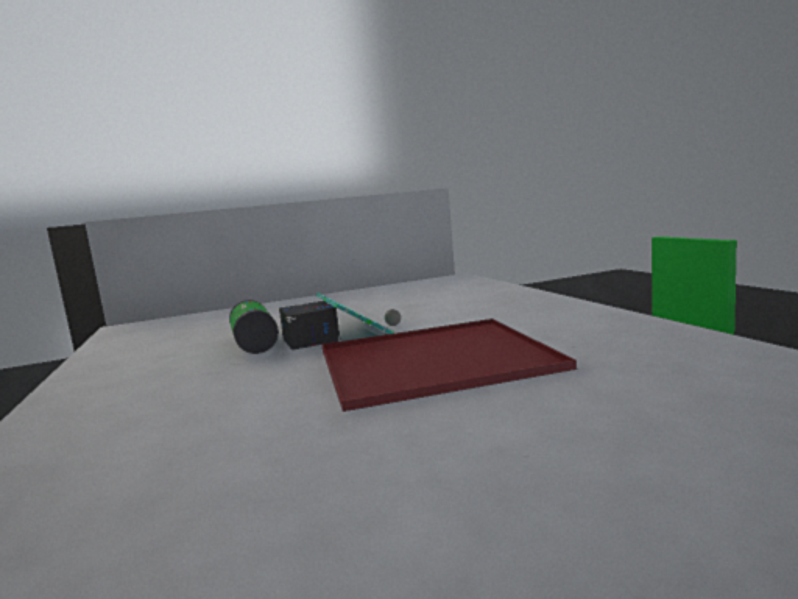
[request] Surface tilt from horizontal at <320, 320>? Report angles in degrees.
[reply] 89
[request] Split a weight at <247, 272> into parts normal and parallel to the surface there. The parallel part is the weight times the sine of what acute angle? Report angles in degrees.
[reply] 90
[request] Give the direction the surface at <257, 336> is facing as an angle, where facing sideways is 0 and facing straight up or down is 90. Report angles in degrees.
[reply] 0
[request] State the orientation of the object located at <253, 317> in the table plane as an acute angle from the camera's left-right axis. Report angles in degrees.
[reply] 69
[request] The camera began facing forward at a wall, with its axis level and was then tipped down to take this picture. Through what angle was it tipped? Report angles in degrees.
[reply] 11
